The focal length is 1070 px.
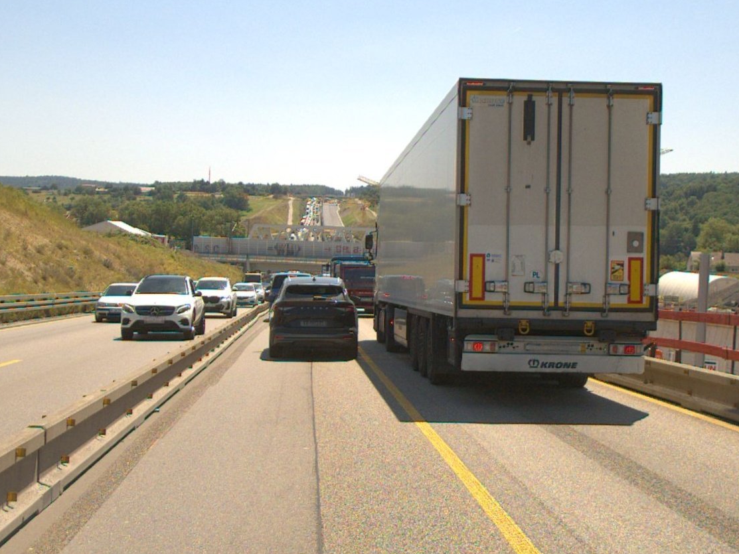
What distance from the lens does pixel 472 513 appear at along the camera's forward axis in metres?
7.23

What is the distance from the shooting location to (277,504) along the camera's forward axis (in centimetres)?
730

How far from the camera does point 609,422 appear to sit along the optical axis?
478 inches

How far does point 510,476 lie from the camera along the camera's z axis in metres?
8.63

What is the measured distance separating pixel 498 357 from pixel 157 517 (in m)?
7.05

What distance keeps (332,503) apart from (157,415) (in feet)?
16.7

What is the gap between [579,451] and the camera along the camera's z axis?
395 inches

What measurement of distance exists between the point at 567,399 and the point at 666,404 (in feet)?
4.25

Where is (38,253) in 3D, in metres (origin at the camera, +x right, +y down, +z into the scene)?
(-22.08, -1.48, 70.73)

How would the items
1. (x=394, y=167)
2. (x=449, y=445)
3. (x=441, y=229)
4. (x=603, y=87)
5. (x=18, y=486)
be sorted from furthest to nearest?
(x=394, y=167)
(x=441, y=229)
(x=603, y=87)
(x=449, y=445)
(x=18, y=486)

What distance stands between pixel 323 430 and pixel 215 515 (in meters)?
4.07

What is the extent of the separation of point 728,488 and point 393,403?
591 centimetres

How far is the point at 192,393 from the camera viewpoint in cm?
1451

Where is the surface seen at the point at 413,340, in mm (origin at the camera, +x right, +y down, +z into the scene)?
(797, 1119, 19715)

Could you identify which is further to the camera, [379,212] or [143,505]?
[379,212]

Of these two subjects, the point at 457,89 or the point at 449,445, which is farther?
the point at 457,89

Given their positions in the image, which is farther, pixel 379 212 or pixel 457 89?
pixel 379 212

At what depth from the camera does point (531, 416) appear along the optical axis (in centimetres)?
1265

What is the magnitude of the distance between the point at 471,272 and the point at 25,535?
7.75m

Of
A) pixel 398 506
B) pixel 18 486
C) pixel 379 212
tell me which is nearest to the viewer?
pixel 18 486

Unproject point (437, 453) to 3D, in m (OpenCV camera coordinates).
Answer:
(0.61, 1.52, 9.72)

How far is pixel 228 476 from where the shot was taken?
844cm

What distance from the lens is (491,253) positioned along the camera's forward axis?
13.2 meters
